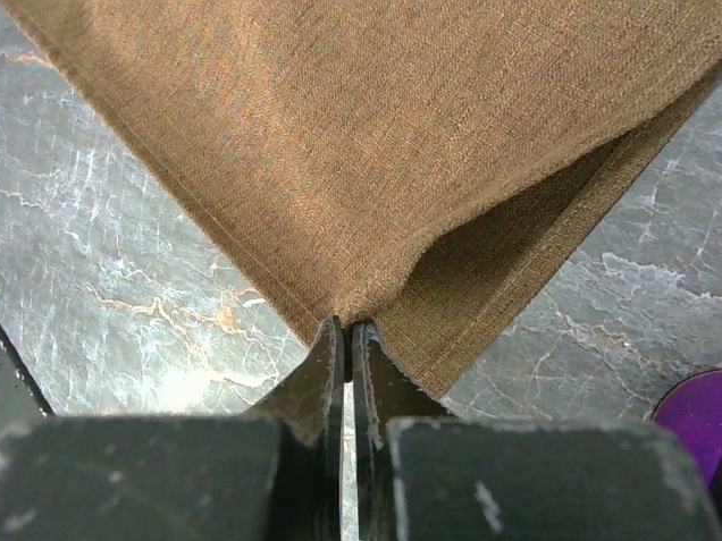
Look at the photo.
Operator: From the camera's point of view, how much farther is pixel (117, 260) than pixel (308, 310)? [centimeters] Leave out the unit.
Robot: 6.3
